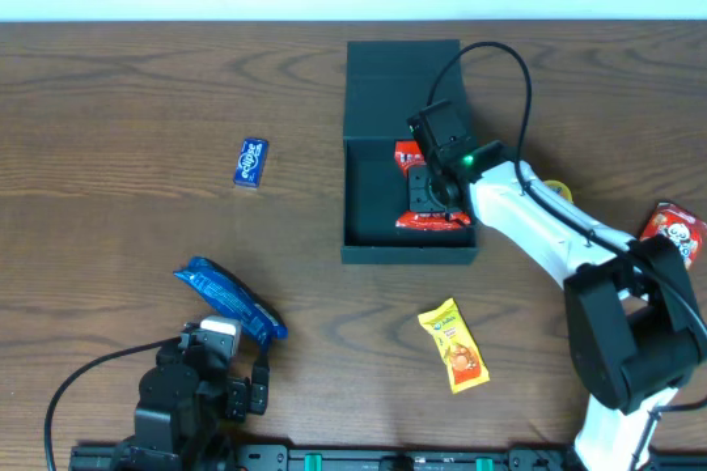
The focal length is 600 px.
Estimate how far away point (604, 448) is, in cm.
60.8
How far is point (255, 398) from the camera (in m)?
0.727
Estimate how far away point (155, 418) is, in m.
0.557
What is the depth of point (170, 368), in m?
0.607
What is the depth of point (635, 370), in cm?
47.3
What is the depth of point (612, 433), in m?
0.572
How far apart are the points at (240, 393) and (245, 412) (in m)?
0.033
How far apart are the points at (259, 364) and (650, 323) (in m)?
0.437
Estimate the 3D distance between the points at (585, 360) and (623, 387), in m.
0.039
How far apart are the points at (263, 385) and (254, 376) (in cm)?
1.6
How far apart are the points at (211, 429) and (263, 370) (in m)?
0.088
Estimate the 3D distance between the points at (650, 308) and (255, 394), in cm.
45.0
